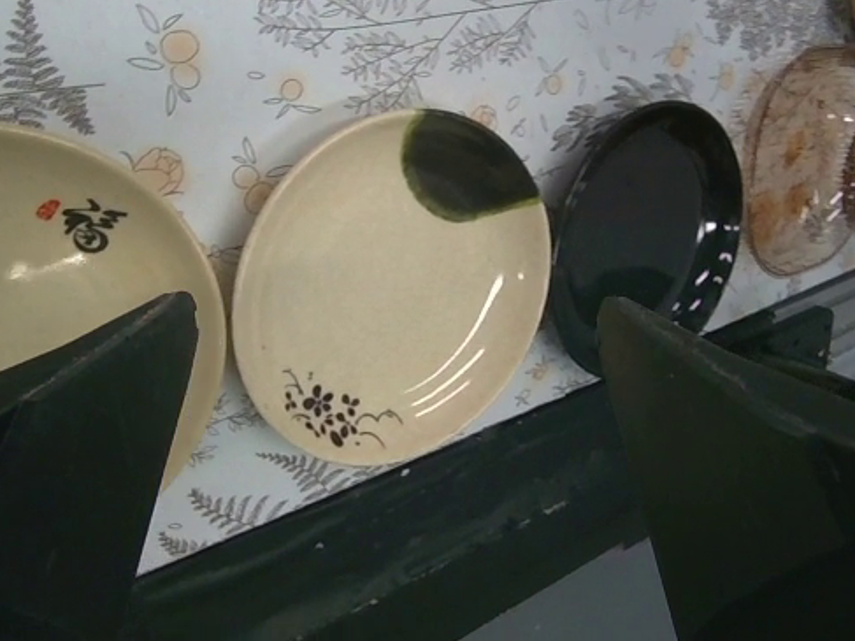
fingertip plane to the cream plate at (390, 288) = 88mm
